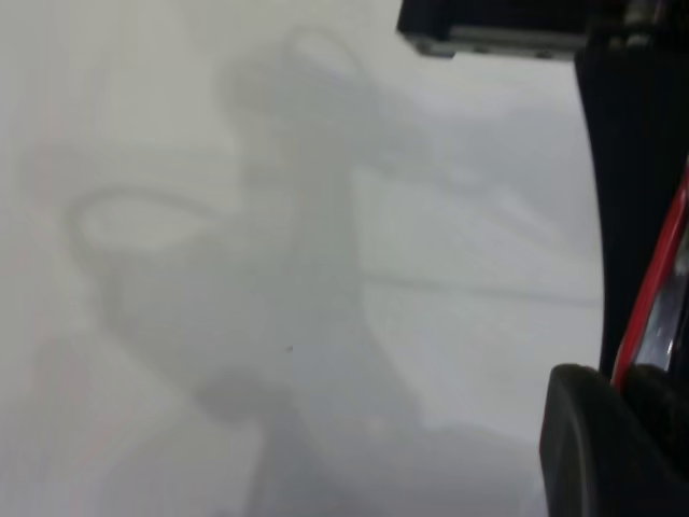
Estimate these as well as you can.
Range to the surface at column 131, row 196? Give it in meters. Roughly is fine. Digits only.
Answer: 0.29
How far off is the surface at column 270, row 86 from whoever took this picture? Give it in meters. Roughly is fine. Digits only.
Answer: 0.32
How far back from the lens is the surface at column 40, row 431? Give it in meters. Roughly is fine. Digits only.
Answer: 0.24
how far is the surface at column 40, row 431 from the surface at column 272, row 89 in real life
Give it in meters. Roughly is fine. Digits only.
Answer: 0.18
